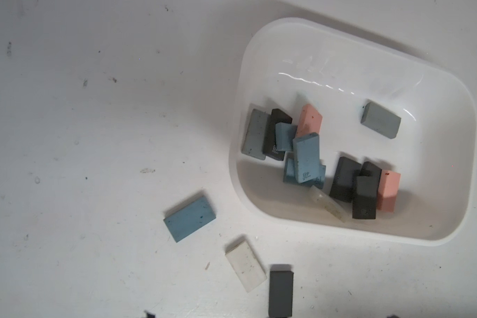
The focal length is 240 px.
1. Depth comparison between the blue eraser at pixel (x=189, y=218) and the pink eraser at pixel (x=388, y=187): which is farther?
the pink eraser
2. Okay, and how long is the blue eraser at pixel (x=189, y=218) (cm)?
about 4.4 centimetres
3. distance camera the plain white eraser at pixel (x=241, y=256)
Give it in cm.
about 24.0 centimetres
